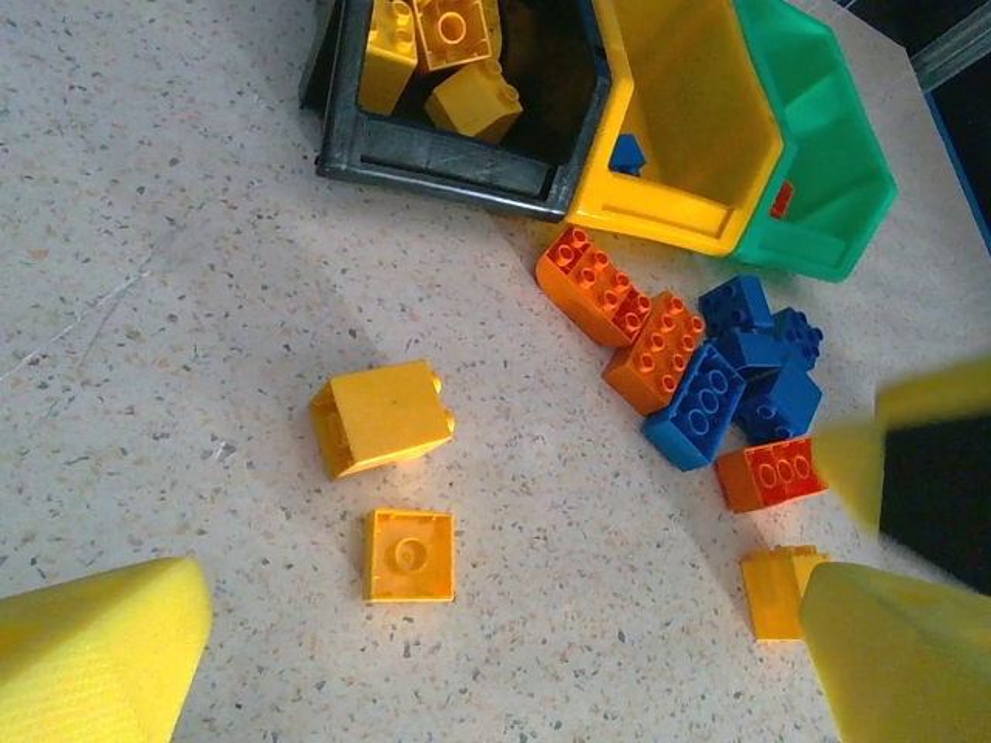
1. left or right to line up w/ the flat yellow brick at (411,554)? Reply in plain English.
Left, as far as I can tell.
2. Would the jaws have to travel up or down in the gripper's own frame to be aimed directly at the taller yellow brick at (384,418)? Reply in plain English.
You'd move down.
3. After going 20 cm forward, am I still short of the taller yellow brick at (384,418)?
no
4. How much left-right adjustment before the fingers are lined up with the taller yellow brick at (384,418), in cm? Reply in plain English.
Something like 4.2 cm to the left.
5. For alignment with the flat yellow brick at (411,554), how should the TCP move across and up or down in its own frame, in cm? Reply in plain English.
Move the gripper 3.4 cm to the left and 8.7 cm down.
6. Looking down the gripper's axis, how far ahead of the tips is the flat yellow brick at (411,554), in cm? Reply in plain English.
9.7 cm forward.
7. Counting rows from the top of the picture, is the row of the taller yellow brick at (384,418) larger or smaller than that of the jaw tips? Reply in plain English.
The row number is smaller for the taller yellow brick at (384,418).
